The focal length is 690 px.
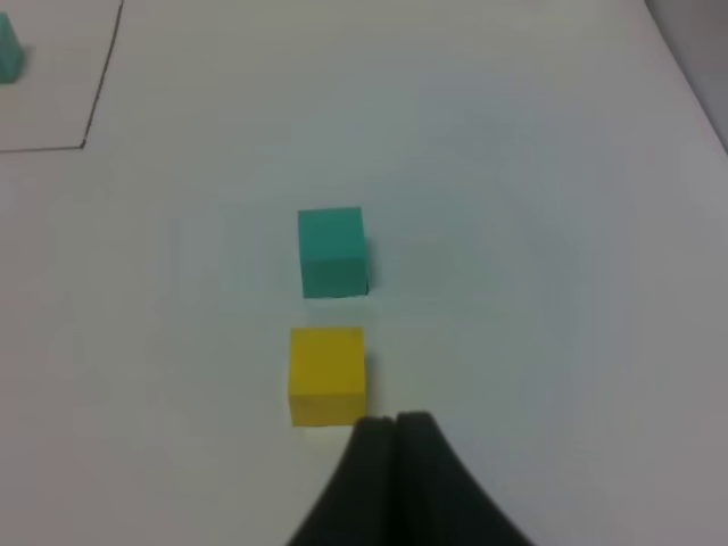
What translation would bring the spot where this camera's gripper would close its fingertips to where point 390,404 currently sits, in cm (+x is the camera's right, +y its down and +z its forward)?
(1.1, 4.5, 27.7)

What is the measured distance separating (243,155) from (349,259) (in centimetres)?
15.7

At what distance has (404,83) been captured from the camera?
1.910 feet

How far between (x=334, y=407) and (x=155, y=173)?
0.242 meters

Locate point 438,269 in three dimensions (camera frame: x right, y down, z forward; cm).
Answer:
(4.8, -0.3, 45.9)

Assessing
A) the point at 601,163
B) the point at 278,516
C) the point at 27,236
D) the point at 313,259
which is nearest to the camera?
the point at 278,516

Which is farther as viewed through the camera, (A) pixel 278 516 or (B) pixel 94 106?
(B) pixel 94 106

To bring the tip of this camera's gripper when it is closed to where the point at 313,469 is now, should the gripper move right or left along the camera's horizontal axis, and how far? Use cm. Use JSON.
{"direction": "left", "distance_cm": 3.1}

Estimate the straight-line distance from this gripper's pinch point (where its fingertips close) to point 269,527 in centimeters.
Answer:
25.7

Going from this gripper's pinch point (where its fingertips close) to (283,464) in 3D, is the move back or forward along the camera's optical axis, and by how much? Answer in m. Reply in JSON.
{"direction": "forward", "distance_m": 0.253}

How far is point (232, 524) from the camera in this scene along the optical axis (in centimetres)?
35.2

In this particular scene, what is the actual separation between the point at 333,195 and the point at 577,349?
7.82 inches

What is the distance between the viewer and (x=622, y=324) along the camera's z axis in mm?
436

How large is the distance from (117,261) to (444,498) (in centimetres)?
40.7

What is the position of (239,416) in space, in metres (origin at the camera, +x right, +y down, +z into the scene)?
(-0.071, 0.080, 0.389)

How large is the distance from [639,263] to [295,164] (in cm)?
25.3

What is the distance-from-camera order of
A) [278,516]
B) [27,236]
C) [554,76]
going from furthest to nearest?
[554,76]
[27,236]
[278,516]

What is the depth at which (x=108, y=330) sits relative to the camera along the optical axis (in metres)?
0.421

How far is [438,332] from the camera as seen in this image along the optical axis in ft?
1.405

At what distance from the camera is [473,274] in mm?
457

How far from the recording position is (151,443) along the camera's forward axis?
1.240ft

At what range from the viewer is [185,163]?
51.4 cm

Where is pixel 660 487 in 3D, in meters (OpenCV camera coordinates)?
(0.156, 0.113, 0.371)

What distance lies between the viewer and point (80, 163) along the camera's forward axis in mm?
510

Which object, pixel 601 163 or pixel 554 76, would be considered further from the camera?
pixel 554 76

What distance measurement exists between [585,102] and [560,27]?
109 millimetres
